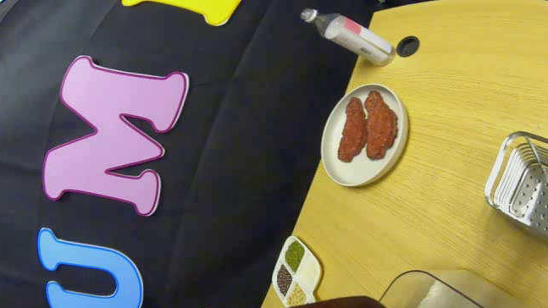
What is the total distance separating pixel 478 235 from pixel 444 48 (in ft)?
1.091

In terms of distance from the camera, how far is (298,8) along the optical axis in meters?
0.679

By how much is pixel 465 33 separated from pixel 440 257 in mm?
391

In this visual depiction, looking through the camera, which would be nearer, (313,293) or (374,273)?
(374,273)

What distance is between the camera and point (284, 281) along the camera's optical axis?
1.830 feet

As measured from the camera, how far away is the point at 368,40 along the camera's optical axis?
44.6 centimetres

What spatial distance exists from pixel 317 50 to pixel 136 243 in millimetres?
754

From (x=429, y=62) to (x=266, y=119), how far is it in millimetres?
416

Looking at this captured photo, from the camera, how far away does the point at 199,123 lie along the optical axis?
24.92 inches

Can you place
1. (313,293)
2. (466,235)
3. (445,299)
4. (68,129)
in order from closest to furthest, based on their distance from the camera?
(445,299) → (466,235) → (313,293) → (68,129)

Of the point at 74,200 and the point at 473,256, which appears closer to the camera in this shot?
the point at 473,256

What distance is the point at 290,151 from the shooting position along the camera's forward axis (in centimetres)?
71.3

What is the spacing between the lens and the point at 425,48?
39.6cm

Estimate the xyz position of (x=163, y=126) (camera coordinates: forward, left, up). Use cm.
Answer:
(60.4, 25.8, 8.2)

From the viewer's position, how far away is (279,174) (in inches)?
27.89

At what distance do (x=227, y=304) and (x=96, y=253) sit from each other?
1.381ft

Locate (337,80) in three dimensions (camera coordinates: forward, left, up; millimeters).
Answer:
(742, -176, 242)

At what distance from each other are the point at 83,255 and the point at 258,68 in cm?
70.9

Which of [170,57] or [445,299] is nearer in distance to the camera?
[445,299]

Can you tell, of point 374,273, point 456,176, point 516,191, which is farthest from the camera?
point 374,273

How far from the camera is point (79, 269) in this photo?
1.752ft

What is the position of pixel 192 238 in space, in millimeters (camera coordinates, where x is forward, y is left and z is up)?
(649, 212, -239)

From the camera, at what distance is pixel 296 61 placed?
695 millimetres
